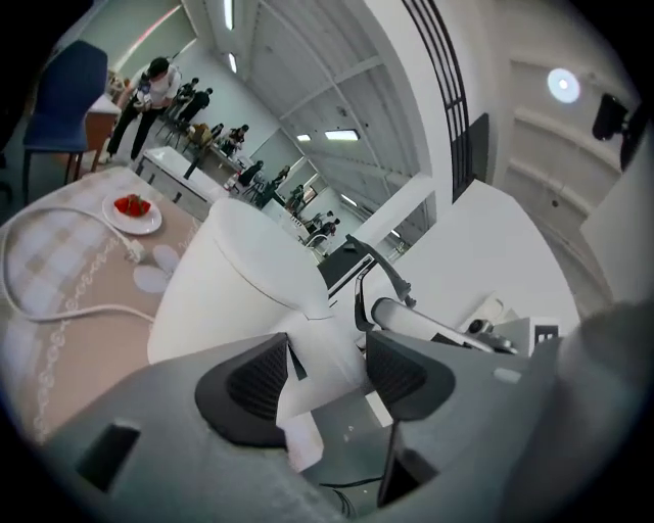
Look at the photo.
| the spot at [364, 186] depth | 4.44 meters |
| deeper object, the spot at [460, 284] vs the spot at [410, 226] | the spot at [410, 226] |
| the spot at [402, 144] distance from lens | 1.91 meters |
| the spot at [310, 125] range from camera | 3.62 meters |
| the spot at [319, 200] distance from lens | 5.00 meters |
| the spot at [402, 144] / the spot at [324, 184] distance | 3.41 meters |
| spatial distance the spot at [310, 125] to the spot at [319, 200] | 2.36 meters |
